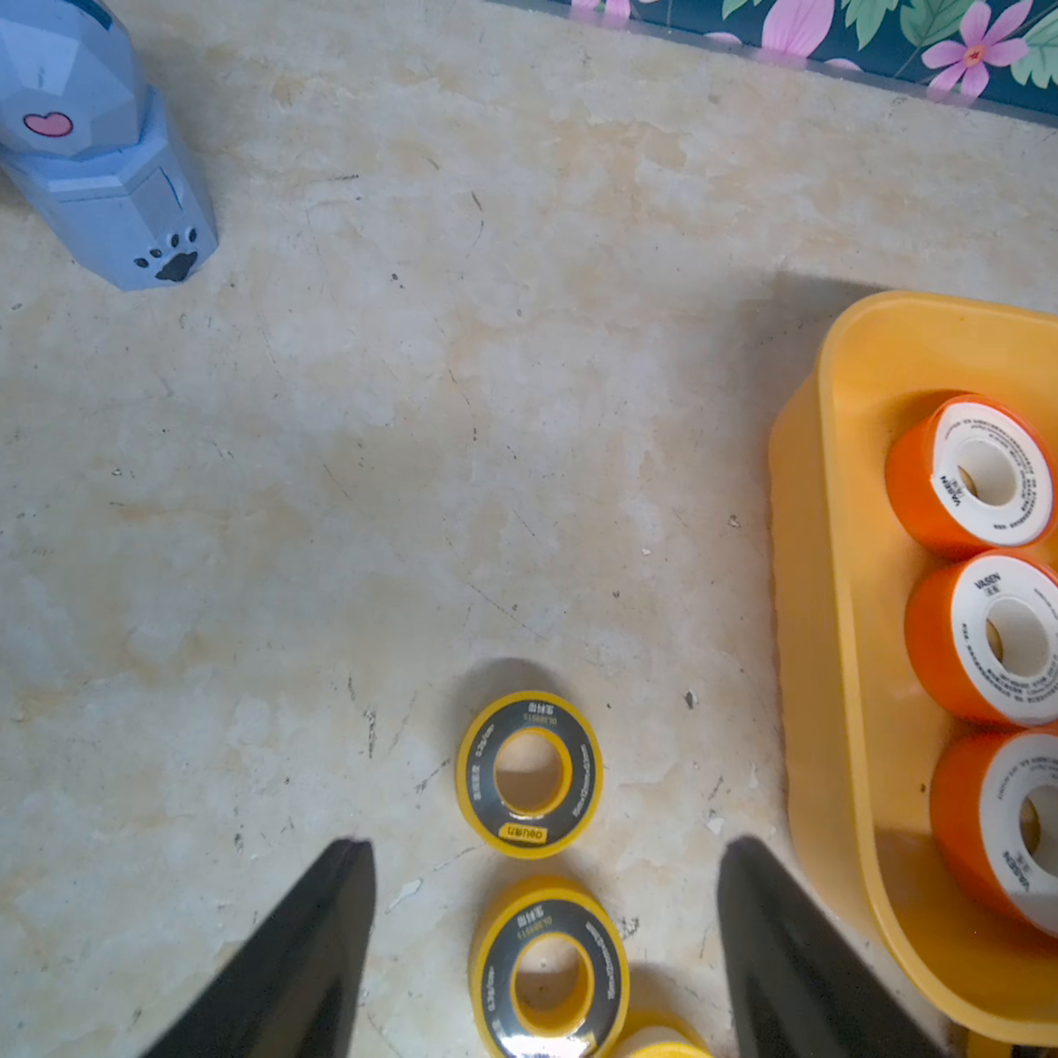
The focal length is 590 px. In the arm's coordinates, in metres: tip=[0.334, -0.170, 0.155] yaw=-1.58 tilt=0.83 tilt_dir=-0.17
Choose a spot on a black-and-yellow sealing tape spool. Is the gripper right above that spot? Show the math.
Black-and-yellow sealing tape spool: at (549, 979)
Going straight down, the gripper lands at: (499, 808)
Gap right in the picture ≈ 0.022 m
Gap up in the picture ≈ -0.055 m
Picture right, in the arm's axes = (cos(yaw), sin(yaw)) = (cos(-1.58), sin(-1.58)) = (-0.009, -1.000)
Picture up, in the arm's axes = (-sin(yaw), cos(yaw)) = (1.000, -0.009)
Move = gap right · picture right + gap up · picture up = 0.022 · (-0.009, -1.000) + (-0.055) · (1.000, -0.009) = (-0.055, -0.022) m
New position = tip + move = (0.334, -0.170) + (-0.055, -0.022) = (0.279, -0.192) m
Distance to move = √((-0.055)² + (-0.022)²) = 0.059 m
Lined up (within 0.02 m)? 0.059 ≥ 0.02, so no
